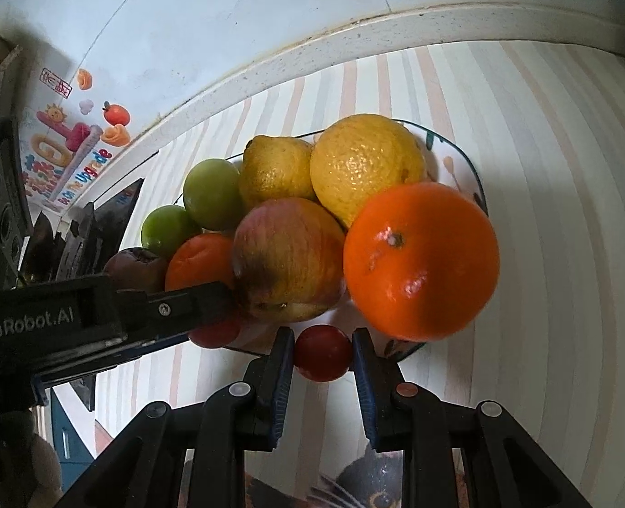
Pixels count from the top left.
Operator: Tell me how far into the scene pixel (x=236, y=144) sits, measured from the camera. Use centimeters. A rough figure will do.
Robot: 30 centimetres
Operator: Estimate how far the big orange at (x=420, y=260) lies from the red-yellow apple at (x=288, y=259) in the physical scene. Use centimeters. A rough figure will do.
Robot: 6 centimetres
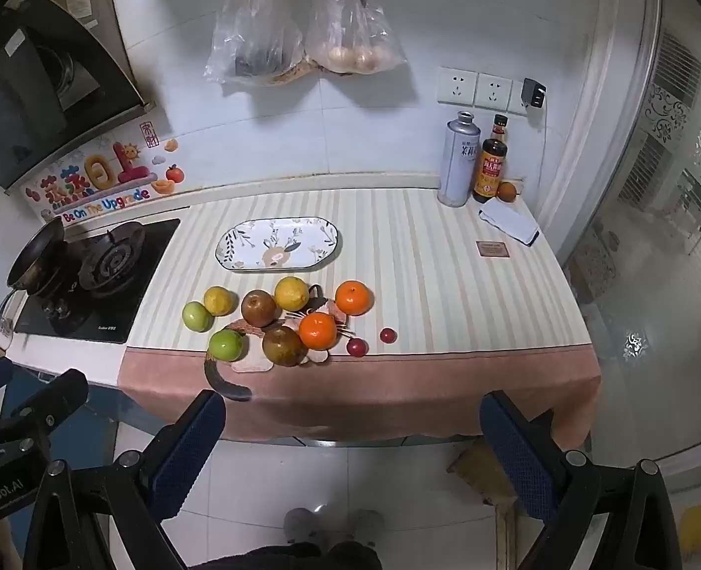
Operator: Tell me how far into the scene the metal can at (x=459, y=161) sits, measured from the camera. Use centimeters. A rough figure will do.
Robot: 64 centimetres
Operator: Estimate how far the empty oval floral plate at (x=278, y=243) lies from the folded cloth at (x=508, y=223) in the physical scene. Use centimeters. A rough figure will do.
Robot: 56 centimetres
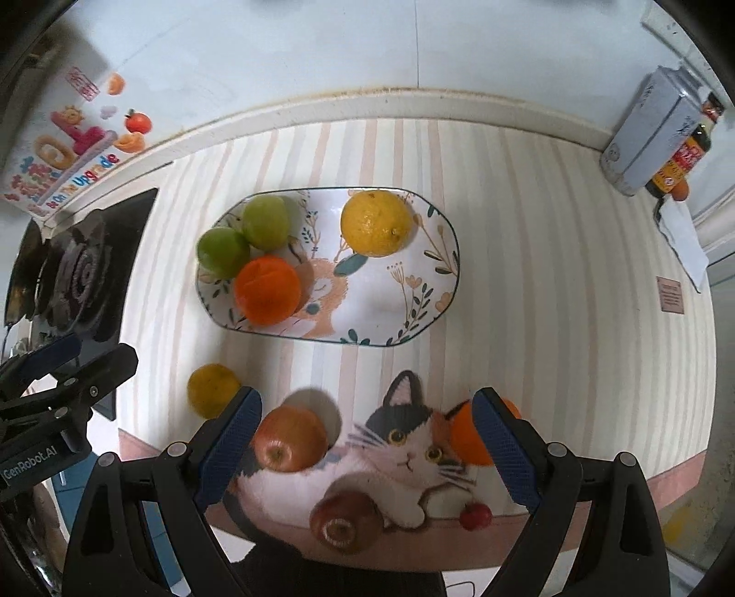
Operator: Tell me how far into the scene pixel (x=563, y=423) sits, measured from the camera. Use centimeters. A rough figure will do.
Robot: 22 centimetres
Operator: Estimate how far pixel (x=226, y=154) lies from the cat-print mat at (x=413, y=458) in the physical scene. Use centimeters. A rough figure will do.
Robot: 48 centimetres
